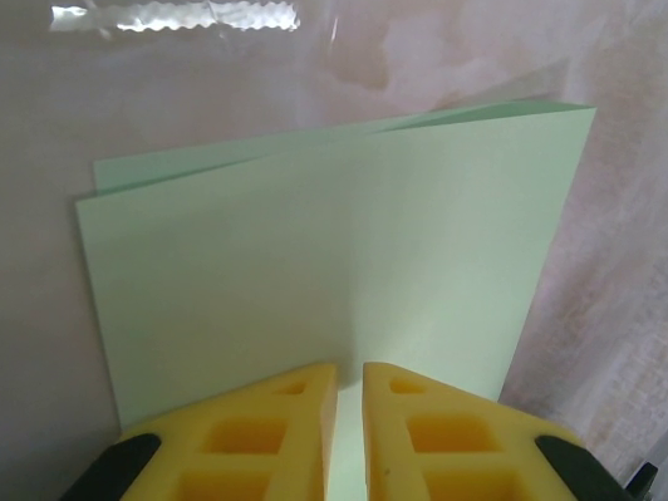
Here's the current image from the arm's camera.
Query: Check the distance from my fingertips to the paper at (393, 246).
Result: 0.028 meters
